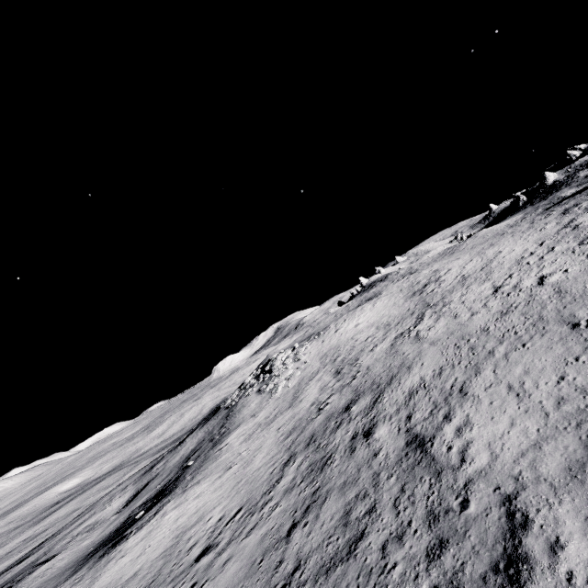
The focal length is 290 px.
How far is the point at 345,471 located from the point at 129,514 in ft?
78.9

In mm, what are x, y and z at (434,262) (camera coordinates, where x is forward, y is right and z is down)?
(52844, 25183, -5697)

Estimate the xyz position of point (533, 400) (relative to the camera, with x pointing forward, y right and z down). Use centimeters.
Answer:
(1171, 953, 423)

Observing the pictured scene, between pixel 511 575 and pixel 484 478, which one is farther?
pixel 484 478

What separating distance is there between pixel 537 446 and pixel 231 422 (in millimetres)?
28583

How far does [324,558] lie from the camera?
34.5 feet

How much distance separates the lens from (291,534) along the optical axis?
12.5m

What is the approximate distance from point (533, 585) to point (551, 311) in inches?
561

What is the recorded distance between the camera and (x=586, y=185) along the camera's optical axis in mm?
37969

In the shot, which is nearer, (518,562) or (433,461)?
(518,562)

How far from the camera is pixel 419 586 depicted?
7.93 metres

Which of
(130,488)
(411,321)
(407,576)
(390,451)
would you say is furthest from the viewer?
(130,488)

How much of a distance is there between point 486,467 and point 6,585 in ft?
139

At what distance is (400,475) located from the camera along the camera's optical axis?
12.1 metres

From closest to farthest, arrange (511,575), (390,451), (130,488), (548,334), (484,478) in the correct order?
(511,575)
(484,478)
(390,451)
(548,334)
(130,488)

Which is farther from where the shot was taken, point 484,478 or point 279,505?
point 279,505

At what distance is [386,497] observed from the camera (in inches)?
453

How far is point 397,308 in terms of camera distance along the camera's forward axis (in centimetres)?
3350

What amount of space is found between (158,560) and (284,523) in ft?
28.4

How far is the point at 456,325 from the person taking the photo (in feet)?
70.6

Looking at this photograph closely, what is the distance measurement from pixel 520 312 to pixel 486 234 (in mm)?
35511

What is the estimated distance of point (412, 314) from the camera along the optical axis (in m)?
29.1

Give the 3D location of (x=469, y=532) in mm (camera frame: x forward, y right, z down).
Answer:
(8539, 5083, 6925)
